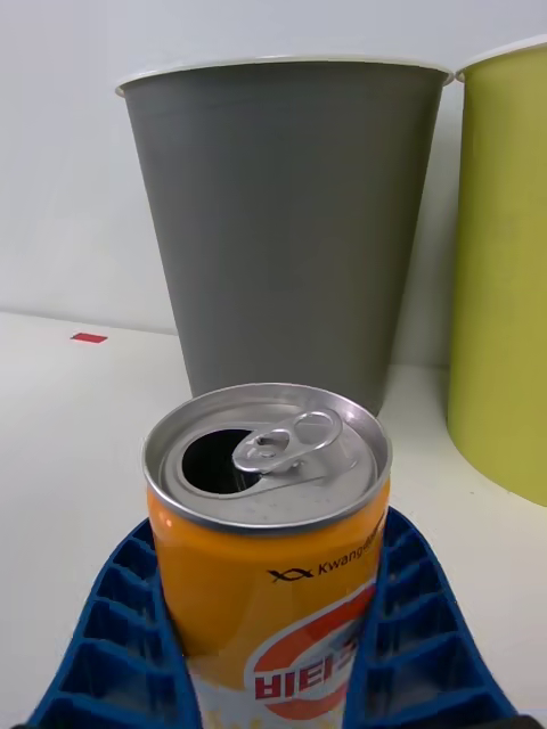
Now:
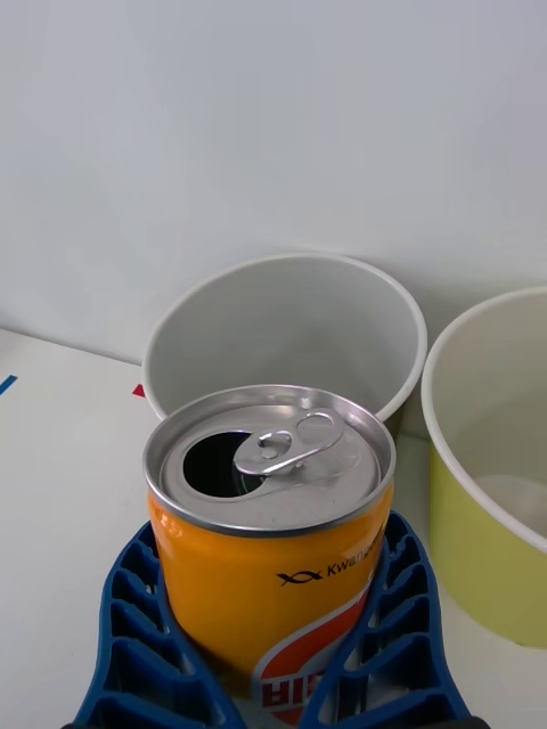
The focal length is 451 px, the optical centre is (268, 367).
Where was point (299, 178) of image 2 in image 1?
[304, 11]
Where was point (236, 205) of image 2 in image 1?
[235, 57]
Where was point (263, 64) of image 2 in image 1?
out of view
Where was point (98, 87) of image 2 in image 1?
out of view
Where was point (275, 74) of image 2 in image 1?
out of view
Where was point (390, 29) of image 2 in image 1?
out of view
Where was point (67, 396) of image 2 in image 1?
out of view
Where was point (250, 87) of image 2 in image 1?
out of view
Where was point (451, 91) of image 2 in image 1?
out of view
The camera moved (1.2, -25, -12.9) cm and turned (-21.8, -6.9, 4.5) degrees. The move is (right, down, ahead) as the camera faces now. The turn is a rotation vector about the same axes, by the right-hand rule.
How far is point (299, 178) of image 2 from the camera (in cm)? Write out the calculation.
Same point in image 1: (304, 11)
Lens distortion: too large to triangulate
Estimated depth ≈ 34.7 cm
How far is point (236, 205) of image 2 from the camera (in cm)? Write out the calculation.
Same point in image 1: (235, 57)
Lens distortion: too large to triangulate
Estimated depth ≈ 38.8 cm
